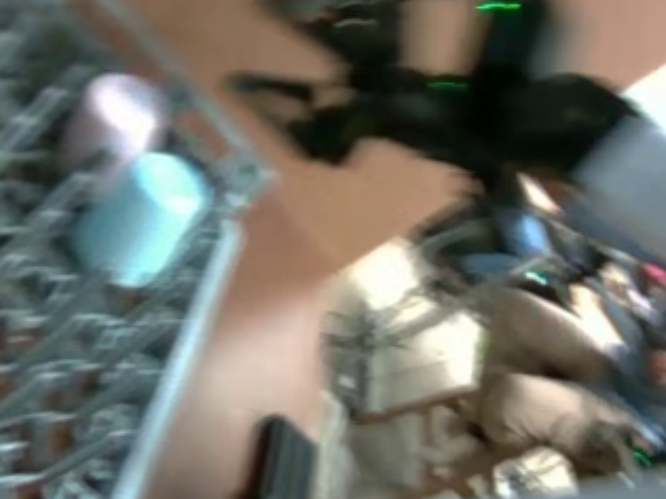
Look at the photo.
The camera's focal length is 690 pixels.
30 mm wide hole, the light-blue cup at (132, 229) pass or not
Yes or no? no
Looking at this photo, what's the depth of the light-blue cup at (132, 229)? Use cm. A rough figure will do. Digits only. 49
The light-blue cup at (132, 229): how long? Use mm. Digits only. 106
